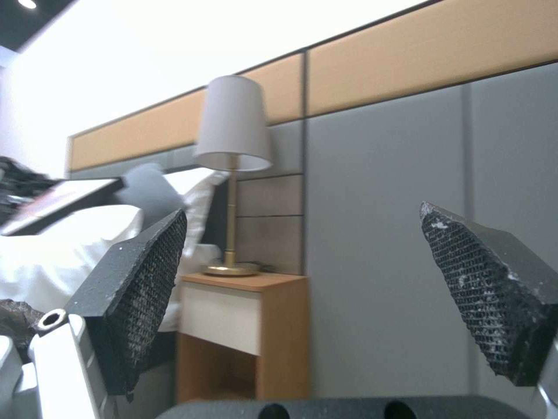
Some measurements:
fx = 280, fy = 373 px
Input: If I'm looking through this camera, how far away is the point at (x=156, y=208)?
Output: The depth is 94.8 cm.
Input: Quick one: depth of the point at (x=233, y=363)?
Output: About 110.4 cm from the camera.
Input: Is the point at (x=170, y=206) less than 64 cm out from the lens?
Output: no
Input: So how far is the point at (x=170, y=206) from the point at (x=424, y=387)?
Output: approx 88.1 cm
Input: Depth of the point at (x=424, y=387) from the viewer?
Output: Approximately 75.3 cm.
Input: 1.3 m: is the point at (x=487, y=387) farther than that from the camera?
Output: no
